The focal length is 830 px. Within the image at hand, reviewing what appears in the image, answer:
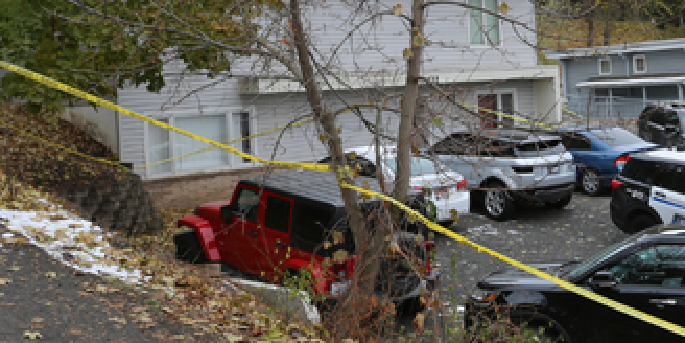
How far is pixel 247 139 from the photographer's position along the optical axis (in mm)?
19175

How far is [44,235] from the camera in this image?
30.3 ft

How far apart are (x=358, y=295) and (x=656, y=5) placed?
4458 mm

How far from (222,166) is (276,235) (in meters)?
9.31

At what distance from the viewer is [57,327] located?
657 cm

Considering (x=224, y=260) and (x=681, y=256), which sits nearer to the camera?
(x=681, y=256)

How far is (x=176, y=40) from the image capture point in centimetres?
780

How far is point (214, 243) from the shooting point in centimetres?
1158

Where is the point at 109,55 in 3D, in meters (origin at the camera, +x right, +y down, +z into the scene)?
(-2.95, -1.50, 11.24)

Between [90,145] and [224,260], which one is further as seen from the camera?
[90,145]

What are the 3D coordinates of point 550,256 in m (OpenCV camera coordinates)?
(3.18, 1.31, 12.54)

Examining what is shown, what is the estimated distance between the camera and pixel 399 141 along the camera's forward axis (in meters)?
7.15

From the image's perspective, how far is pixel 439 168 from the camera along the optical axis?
7.19 meters

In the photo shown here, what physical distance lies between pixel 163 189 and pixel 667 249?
13.2 metres

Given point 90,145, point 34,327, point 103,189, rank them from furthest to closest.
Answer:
point 90,145
point 103,189
point 34,327

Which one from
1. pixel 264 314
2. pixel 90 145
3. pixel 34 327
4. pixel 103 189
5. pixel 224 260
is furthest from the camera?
pixel 90 145

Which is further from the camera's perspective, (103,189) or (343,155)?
(103,189)

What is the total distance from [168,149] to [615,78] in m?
23.7

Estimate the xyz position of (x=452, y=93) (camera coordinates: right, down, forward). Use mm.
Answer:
(954, -682, 7185)

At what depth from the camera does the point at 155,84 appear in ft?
36.6

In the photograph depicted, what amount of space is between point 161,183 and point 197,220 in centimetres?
695

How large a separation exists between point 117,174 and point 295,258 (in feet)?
25.2

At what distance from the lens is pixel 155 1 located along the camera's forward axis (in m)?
7.48
